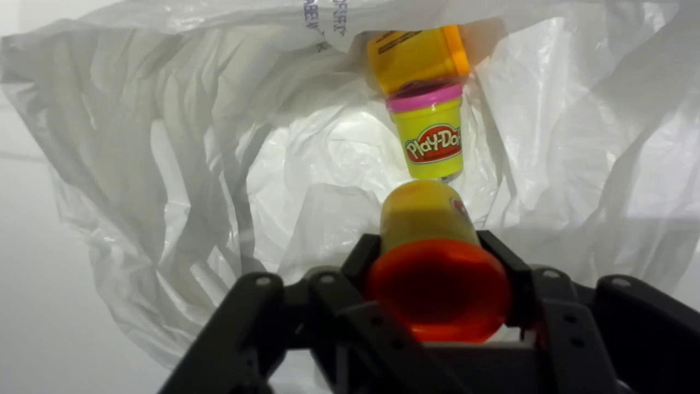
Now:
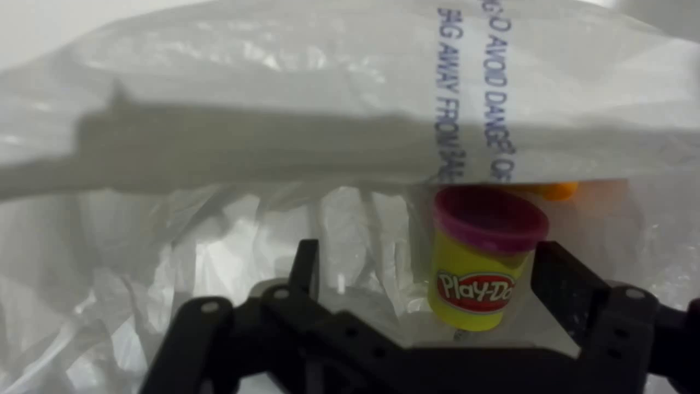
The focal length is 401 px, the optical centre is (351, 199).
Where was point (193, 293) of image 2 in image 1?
[262, 234]
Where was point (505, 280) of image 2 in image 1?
[447, 129]
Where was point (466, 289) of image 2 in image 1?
[424, 145]
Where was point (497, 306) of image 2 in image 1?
[451, 151]
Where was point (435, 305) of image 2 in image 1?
[414, 169]
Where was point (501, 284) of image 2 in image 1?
[445, 133]
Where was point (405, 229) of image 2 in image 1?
[384, 135]
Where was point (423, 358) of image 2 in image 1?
on the gripper
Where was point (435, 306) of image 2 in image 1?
[414, 170]
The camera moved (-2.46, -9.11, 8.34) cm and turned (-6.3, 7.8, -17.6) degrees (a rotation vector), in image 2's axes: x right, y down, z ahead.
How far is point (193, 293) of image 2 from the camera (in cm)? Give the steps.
Match in image 1: (262, 234)
Lens distortion: small
Corrected for the turn = (262, 234) rotated by (6.3, -7.8, 17.6) degrees = (203, 153)
Disparity in y = 153 − 293 = -140 px
Pixels from centre = 153 − 199 = -46 px
Depth = (focal length × move down − pixels from centre × move ahead) / disparity = (401 × (-9.11) − (-46) × 8.34) / (-140) = (-3653.11 − (-383.64)) / (-140) = -3269.47 / (-140) = 23.4 cm
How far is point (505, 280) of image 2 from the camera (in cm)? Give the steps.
Match in image 1: (447, 129)
Lens distortion: small
Corrected for the turn = (447, 129) rotated by (6.3, -7.8, 17.6) degrees = (416, 110)
Disparity in y = 110 − 280 = -170 px
Pixels from centre = 110 − 199 = -89 px
Depth = (focal length × move down − pixels from centre × move ahead) / disparity = (401 × (-9.11) − (-89) × 8.34) / (-170) = (-3653.11 − (-742.26)) / (-170) = -2910.85 / (-170) = 17.1 cm
